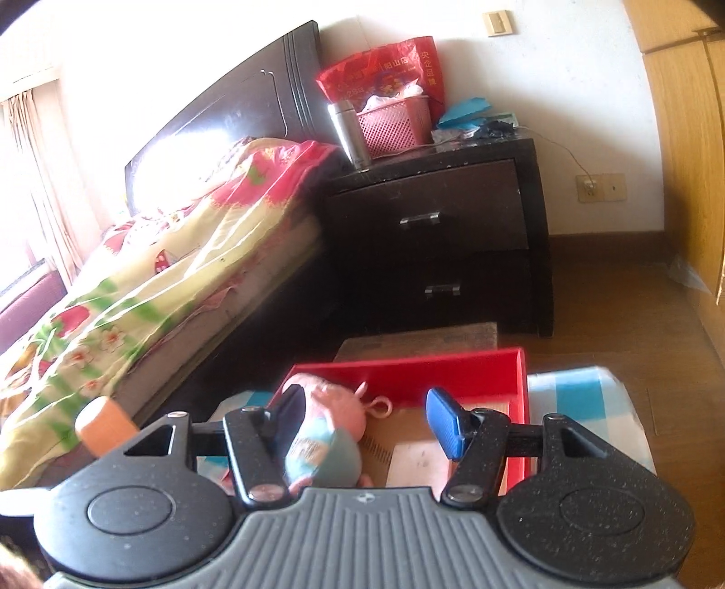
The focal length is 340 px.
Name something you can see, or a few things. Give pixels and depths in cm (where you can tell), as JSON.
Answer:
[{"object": "white card", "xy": [417, 462], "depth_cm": 29.8}, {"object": "floral quilt", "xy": [159, 272]}, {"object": "dark nightstand", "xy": [435, 236], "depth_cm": 72.0}, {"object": "box", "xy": [431, 372], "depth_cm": 35.9}, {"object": "plush pig", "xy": [326, 426], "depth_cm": 29.9}]

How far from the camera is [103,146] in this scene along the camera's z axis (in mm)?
1579

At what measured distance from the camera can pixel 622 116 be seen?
63.8cm

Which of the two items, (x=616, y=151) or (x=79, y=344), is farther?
(x=616, y=151)

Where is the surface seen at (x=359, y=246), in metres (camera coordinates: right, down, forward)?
(-0.015, -0.171, 0.824)

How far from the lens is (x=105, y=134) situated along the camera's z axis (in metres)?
1.513

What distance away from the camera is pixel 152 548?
36mm

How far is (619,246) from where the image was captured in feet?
2.797

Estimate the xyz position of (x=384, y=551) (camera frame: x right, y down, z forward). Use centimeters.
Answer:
(0.3, 3.6, 4.3)

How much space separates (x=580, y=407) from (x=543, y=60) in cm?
94.9

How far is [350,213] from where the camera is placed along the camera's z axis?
77.9cm

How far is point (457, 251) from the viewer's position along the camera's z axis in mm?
721

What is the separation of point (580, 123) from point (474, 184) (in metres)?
0.523

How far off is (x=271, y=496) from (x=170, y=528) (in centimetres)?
2.0

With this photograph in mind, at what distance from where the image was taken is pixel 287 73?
0.874 m

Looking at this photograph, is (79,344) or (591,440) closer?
(591,440)

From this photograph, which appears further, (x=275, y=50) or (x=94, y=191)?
(x=94, y=191)

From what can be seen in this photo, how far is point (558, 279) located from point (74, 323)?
130.1cm
